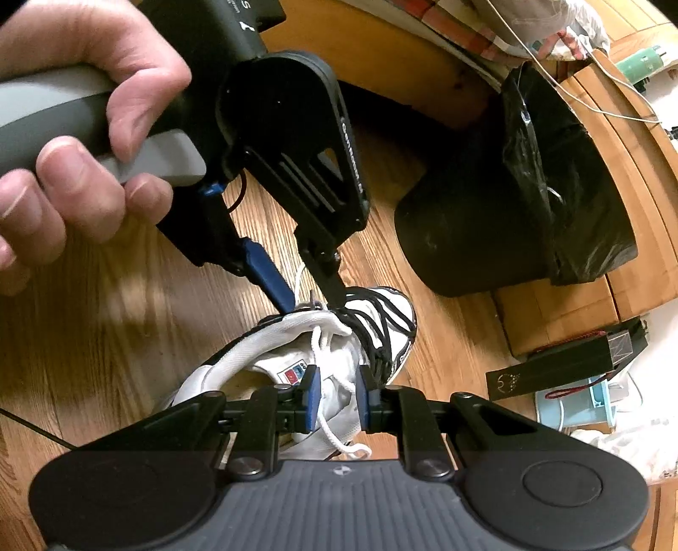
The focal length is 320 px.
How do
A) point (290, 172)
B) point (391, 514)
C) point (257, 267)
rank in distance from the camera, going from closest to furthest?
point (391, 514) → point (290, 172) → point (257, 267)

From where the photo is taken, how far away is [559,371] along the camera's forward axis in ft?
1.19

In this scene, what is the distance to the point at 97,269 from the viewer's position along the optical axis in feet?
0.68

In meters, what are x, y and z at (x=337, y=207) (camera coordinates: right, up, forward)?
(-0.001, 0.041, 0.137)

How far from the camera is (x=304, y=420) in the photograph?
0.315ft

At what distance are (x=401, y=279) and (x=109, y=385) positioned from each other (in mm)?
361

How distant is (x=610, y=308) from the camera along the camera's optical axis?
1.263 feet

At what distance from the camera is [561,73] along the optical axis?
0.35 m

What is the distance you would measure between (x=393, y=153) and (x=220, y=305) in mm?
437

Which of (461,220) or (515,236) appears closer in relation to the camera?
(515,236)

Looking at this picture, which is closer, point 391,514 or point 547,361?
point 391,514

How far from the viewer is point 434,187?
383 millimetres

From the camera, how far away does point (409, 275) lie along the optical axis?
0.43 m

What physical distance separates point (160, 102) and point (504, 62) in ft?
1.67

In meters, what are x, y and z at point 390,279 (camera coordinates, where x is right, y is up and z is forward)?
(0.067, 0.027, 0.406)

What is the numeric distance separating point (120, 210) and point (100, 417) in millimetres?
192

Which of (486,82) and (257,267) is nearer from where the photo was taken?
(257,267)

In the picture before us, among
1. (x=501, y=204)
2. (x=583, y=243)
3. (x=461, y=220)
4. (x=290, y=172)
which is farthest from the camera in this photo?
(x=461, y=220)

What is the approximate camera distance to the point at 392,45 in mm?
294

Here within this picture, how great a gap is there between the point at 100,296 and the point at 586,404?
76.0 cm

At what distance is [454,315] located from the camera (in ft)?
1.54

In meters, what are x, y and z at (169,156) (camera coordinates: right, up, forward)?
(-0.060, 0.051, 0.091)

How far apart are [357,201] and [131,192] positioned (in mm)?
88
